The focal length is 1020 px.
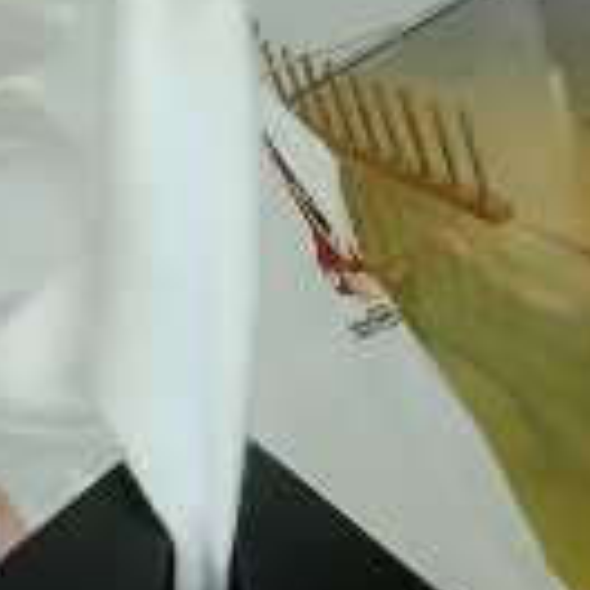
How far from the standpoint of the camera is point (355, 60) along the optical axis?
4.363 ft

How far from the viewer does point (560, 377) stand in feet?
2.40

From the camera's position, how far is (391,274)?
90.4cm

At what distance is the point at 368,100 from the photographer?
121.7 cm

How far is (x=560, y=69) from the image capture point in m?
1.12

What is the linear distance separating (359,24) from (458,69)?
7.78 inches

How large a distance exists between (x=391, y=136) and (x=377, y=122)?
0.150 ft

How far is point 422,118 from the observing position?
1135 mm

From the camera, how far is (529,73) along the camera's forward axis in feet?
3.73

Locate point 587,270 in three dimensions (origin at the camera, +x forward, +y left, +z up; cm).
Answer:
(82.3, -22.5, 1.8)

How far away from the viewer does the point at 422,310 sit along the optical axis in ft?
2.78

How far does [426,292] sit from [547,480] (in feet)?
0.81

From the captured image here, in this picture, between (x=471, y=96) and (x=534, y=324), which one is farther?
(x=471, y=96)

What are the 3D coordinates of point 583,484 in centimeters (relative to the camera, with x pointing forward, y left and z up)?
(64.4, -17.6, -11.7)

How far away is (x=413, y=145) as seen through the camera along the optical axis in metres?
1.09

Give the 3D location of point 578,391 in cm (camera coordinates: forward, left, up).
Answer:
(71.6, -19.1, -6.6)

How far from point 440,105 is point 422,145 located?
3.46 inches

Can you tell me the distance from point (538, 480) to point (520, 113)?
1.691ft

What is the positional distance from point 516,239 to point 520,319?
0.11 meters
